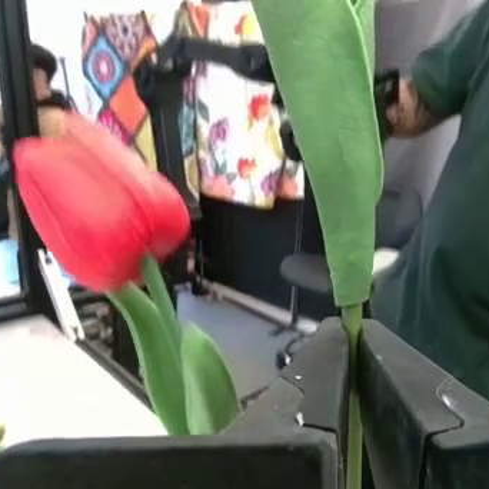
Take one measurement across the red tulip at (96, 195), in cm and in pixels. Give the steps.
Real size ≈ 3.0 cm
Endpoints: (42, 238), (141, 161)
Apparent size = sqrt((141 - 42)^2 + (238 - 161)^2) = 125 px
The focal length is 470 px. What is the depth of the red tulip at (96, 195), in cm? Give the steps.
Distance = focal length * real size / apparent size = 470 * 3.0 / 125 = 11.3 cm
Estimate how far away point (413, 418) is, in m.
0.06
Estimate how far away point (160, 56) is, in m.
0.77
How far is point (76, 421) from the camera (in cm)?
48.6
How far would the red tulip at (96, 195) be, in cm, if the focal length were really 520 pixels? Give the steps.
Distance = focal length * real size / apparent size = 520 * 3.0 / 125 = 12.5 cm
